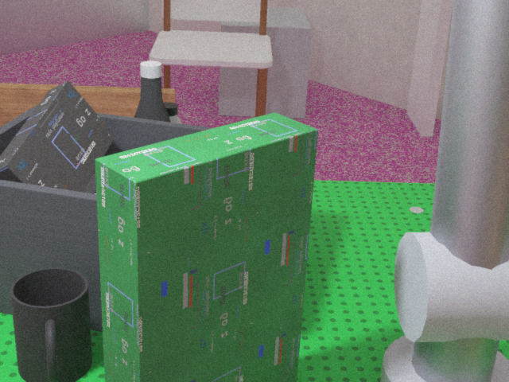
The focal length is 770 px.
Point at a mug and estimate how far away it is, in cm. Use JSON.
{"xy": [52, 325], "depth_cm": 75.6}
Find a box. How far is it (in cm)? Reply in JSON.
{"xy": [57, 143], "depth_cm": 94.0}
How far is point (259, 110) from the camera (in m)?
2.786
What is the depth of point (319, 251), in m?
1.092
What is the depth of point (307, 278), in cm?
102.5
